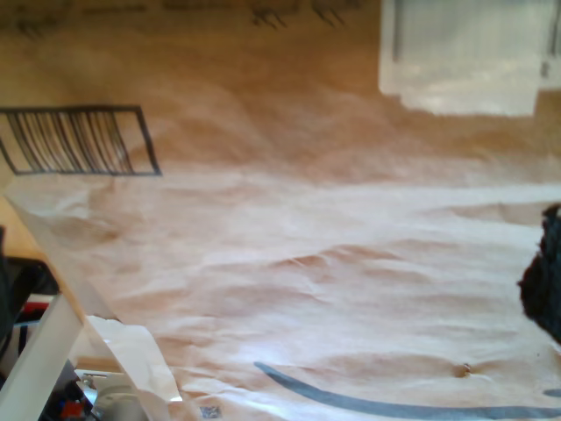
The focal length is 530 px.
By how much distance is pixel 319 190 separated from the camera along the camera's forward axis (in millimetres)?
237

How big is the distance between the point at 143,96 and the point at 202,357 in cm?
26.2

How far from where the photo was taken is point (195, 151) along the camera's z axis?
0.761 feet

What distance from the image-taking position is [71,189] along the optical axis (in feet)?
0.870

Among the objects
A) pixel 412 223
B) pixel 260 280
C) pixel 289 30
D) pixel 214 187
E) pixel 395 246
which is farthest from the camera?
pixel 260 280

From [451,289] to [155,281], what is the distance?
0.602 ft

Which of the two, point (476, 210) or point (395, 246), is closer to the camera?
point (476, 210)

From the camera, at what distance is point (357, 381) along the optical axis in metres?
0.412

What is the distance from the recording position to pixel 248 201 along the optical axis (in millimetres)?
252

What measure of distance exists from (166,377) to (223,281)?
6.53 inches

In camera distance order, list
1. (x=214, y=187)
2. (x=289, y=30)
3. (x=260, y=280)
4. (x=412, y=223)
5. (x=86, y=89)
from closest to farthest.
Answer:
(x=289, y=30), (x=86, y=89), (x=214, y=187), (x=412, y=223), (x=260, y=280)

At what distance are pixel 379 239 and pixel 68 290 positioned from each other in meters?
0.345

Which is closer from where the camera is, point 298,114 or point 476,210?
point 298,114

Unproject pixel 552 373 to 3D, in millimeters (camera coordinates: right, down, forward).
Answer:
(189, 109, 370)

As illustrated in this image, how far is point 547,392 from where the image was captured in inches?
15.23

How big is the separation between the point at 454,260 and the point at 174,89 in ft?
0.577

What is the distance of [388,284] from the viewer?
0.316 meters

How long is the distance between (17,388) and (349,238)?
13.53 inches

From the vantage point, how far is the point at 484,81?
197 mm

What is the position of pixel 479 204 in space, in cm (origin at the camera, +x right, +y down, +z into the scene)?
(9.3, -0.4, 24.8)

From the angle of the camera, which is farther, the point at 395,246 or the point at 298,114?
the point at 395,246

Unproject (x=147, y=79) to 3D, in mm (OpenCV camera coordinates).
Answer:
(-52, -54, 214)

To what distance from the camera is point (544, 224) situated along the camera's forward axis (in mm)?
256
